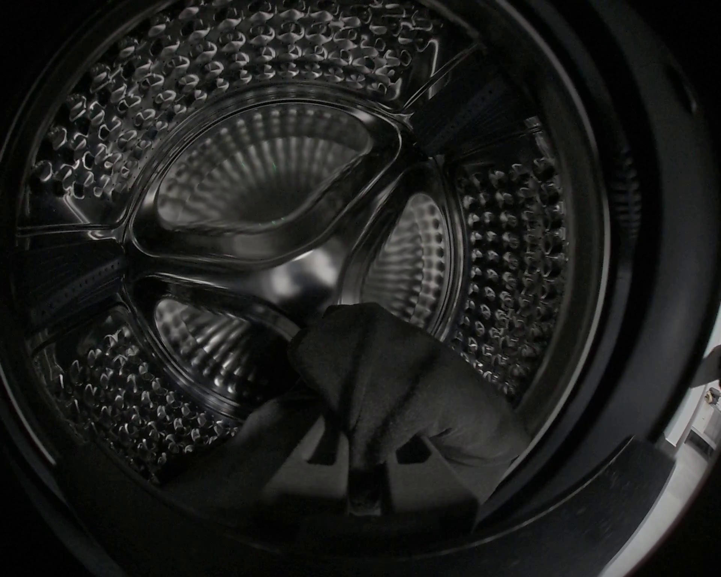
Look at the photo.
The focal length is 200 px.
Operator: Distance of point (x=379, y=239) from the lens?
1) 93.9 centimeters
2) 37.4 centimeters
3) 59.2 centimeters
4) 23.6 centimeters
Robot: 4) 23.6 centimeters
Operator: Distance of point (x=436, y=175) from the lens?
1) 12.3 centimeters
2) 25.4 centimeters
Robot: 2) 25.4 centimeters
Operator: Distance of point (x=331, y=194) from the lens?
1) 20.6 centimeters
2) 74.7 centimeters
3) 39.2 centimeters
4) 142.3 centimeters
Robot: 1) 20.6 centimeters
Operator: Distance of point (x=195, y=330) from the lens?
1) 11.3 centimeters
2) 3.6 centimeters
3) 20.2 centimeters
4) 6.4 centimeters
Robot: 3) 20.2 centimeters
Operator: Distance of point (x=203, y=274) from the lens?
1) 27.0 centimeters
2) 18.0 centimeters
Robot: 2) 18.0 centimeters
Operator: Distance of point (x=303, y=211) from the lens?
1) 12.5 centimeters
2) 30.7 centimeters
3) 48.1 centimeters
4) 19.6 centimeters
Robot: 4) 19.6 centimeters
